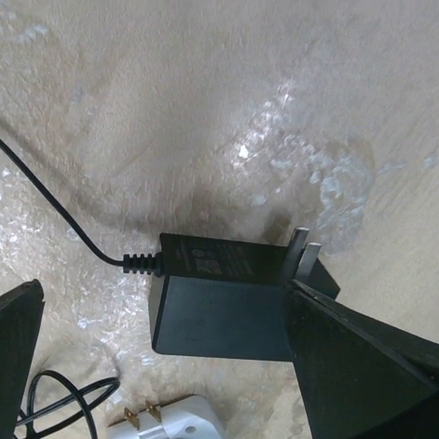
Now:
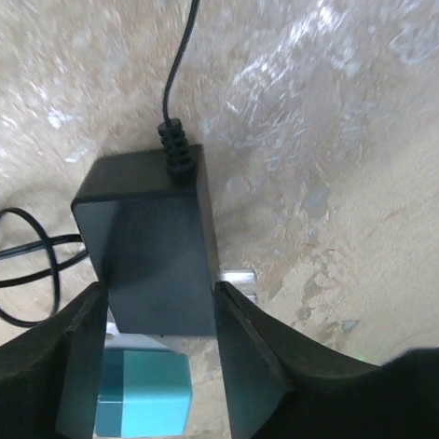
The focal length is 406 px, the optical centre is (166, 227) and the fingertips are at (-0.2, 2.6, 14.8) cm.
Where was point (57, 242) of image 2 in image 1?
[86, 392]
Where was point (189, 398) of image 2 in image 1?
out of view
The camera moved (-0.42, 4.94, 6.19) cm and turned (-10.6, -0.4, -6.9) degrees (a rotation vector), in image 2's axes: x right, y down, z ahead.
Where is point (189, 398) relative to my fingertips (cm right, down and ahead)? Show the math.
Same point in image 1: out of view, so can't triangulate
Depth ≈ 18.3 cm
Right of the camera = (x − centre x) × depth ÷ focal length = (189 − 166) × 18.3 ÷ 406 = 1.0 cm
Down from the camera = (y − centre y) × depth ÷ focal length = (398 − 227) × 18.3 ÷ 406 = 7.7 cm
From the fingertips = (right, down, depth) − fingertips = (1.0, 7.7, 18.3) − (-0.2, 2.6, 14.8) = (1.2, 5.1, 3.5) cm
Between the fingers? no
